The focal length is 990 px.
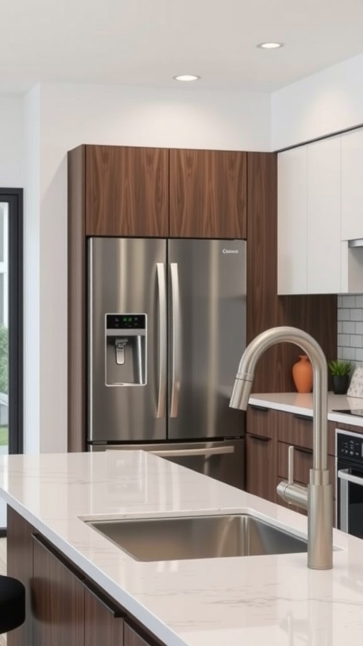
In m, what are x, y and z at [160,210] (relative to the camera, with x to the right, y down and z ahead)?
(-0.12, -0.62, 5.43)

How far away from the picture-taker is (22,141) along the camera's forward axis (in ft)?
20.1

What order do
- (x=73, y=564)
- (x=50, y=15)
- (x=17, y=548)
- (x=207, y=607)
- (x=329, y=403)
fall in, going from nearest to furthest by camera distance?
(x=207, y=607) → (x=73, y=564) → (x=17, y=548) → (x=50, y=15) → (x=329, y=403)

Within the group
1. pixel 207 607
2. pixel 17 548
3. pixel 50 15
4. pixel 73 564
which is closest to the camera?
pixel 207 607

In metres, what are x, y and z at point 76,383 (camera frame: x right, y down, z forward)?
(-0.58, 0.33, 5.45)

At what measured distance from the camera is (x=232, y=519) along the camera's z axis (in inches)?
97.9

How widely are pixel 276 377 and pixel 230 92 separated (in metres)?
1.70

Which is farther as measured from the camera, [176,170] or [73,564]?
[176,170]

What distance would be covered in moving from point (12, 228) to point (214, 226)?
4.56ft

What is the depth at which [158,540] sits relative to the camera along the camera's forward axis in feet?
8.12

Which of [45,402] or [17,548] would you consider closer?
[17,548]

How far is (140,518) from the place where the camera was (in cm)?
244

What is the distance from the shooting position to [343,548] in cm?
210

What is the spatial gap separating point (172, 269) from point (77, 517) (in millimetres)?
3078

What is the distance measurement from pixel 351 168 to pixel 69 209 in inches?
64.6

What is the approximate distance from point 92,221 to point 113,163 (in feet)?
1.10

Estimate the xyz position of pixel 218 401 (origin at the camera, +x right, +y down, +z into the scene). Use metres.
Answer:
(0.21, 0.44, 5.51)

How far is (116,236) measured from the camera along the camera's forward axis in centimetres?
535

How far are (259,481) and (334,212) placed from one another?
4.96 feet

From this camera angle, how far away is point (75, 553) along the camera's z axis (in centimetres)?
206

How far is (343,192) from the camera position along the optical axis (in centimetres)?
508

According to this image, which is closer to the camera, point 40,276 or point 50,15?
point 50,15

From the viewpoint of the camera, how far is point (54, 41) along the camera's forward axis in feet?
15.5
